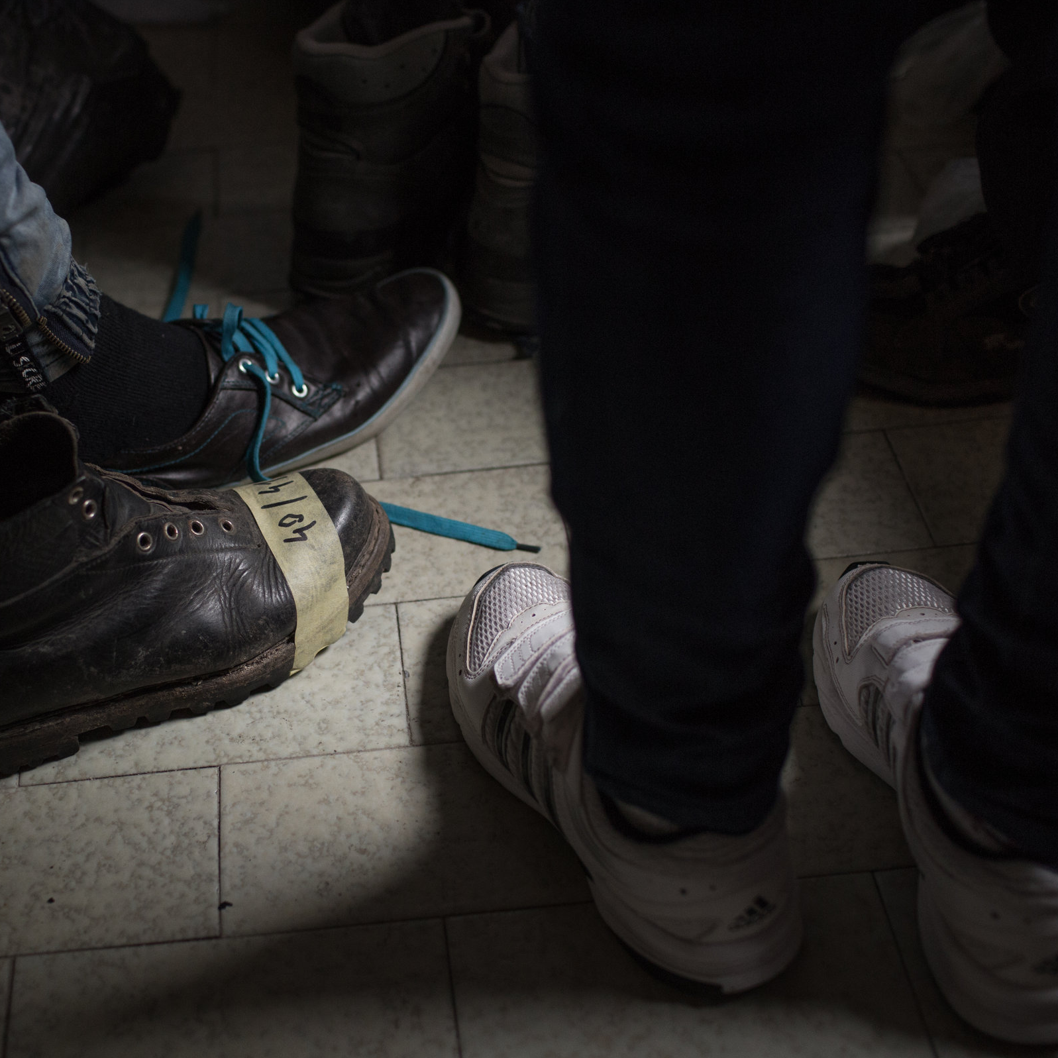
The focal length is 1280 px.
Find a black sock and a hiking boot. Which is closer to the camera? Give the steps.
Black sock: pixel (134, 384), depth ≈ 74.9 cm
Hiking boot: pixel (97, 591), depth ≈ 63.5 cm
Compare the depths: 63.5 < 74.9
Answer: hiking boot
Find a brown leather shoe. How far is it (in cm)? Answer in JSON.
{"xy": [307, 381], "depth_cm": 82.2}
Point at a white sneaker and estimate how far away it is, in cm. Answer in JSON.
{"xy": [968, 896], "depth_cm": 51.7}
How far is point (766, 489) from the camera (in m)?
0.401
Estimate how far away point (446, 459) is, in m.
0.833
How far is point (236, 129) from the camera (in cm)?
116.5
